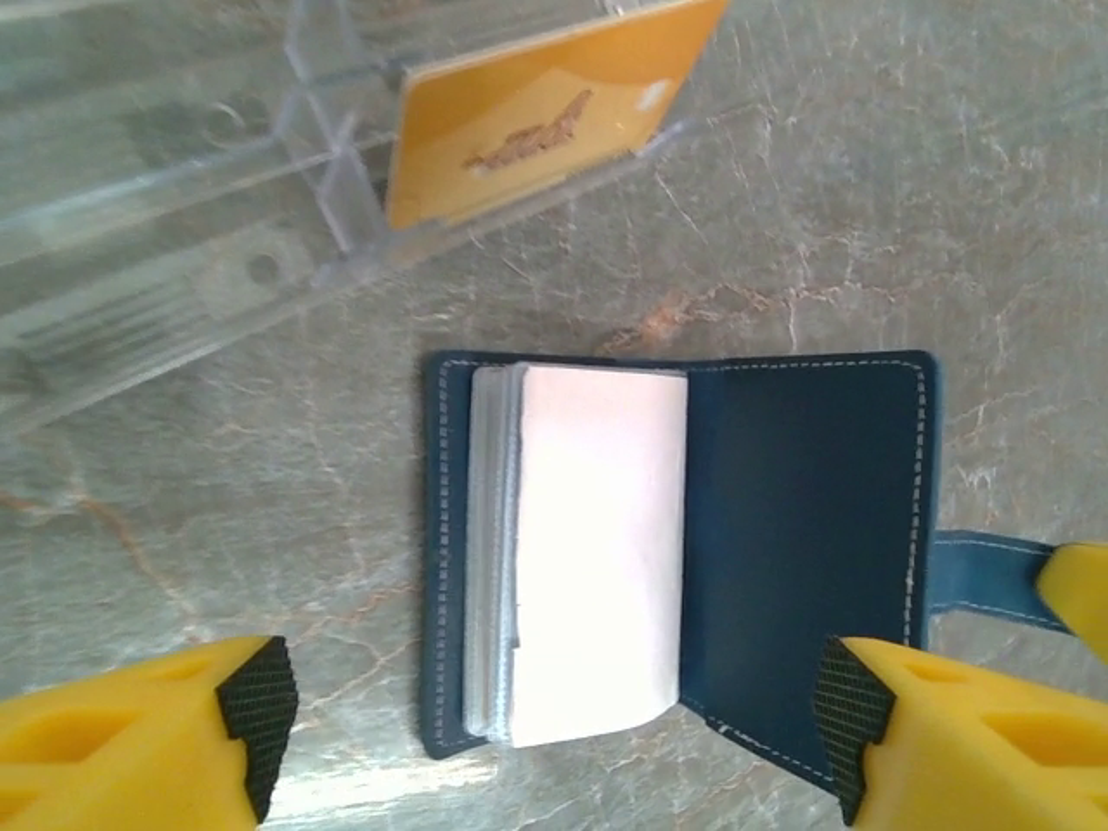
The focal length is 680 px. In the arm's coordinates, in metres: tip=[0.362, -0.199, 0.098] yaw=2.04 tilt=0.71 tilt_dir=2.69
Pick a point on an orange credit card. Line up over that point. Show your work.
Orange credit card: pixel (497, 122)
Where the gripper would land: (359, 549)
Gap right in the image: about 0.019 m
Gap up in the image: about 0.093 m
Image right, in the arm's axes = (cos(yaw), sin(yaw)) = (cos(2.04), sin(2.04)) = (-0.452, 0.892)
Image up, in the arm's axes = (-sin(yaw), cos(yaw)) = (-0.892, -0.452)
Move = gap right * image right + gap up * image up = 0.019 * (-0.452, 0.892) + 0.093 * (-0.892, -0.452) = (-0.092, -0.025) m
Goal = tip + move = (0.362, -0.199) + (-0.092, -0.025) = (0.270, -0.224) m
Length of the move = sqrt((-0.092)^2 + (-0.025)^2) = 0.095 m
Lined up before the move (within 0.02 m)? 0.095 >= 0.02, so no
